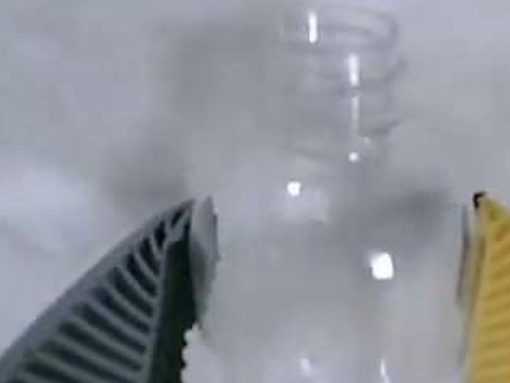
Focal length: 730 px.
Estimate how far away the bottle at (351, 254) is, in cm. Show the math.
True span: about 4.1 cm
Edges: (221, 253), (454, 256)
Span in the image = sqrt((454 - 221)^2 + (256 - 253)^2) = 233 px
Depth = focal length * true span / span in the image = 730 * 4.1 / 233 = 12.8 cm
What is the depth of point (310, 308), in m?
0.133
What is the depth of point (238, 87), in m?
0.121
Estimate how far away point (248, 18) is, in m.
0.116
